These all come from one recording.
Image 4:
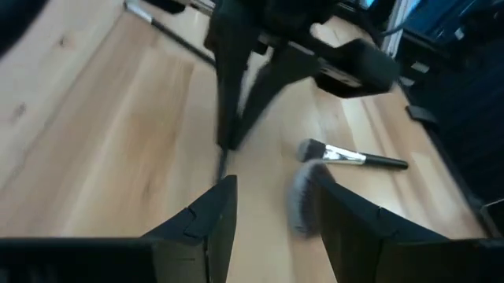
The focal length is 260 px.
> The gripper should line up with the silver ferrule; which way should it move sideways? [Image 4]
right
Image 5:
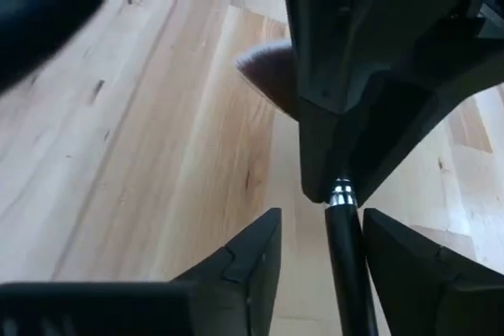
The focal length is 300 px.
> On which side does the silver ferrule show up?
right
